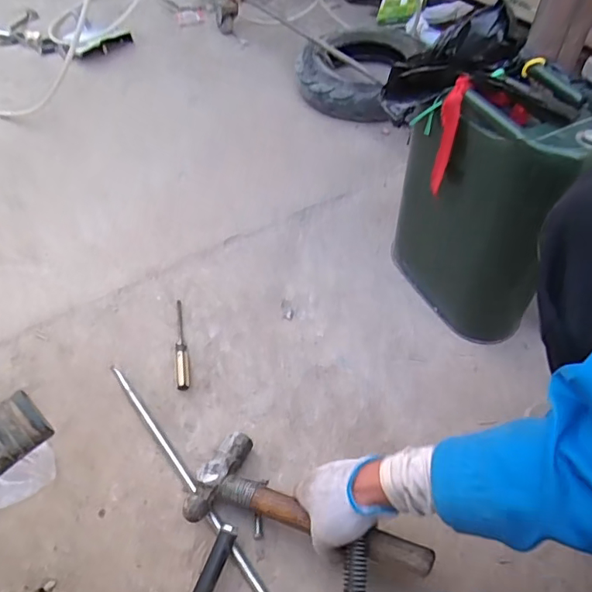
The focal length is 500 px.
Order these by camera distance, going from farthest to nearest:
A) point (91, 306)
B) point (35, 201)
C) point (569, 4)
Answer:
point (35, 201) → point (91, 306) → point (569, 4)

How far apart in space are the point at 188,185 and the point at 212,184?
1.94 inches

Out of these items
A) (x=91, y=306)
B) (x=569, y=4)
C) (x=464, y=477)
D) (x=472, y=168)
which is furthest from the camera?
(x=91, y=306)

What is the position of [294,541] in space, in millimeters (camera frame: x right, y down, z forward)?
(-1, 308, 628)

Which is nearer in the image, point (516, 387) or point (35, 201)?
point (516, 387)

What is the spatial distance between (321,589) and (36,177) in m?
0.988

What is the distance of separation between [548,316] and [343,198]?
65.8cm

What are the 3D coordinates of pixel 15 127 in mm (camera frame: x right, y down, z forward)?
(-677, -408, 1258)

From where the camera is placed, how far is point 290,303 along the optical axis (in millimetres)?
869

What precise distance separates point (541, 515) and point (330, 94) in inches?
40.88

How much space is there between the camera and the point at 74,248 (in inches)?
37.91

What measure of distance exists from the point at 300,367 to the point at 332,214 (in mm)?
353

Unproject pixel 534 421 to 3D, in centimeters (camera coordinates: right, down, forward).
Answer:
(20.7, 10.9, 42.9)

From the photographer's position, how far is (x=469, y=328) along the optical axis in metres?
0.797

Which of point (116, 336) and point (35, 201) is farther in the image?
point (35, 201)

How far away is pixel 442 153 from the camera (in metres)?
0.636

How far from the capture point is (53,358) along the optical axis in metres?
0.820

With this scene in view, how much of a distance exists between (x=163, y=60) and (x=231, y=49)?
193 mm

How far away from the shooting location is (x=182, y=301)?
875 millimetres

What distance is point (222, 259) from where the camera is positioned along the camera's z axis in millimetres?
929

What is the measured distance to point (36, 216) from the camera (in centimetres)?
102.4

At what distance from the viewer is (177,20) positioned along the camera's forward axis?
63.82 inches

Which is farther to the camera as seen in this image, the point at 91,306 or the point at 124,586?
the point at 91,306
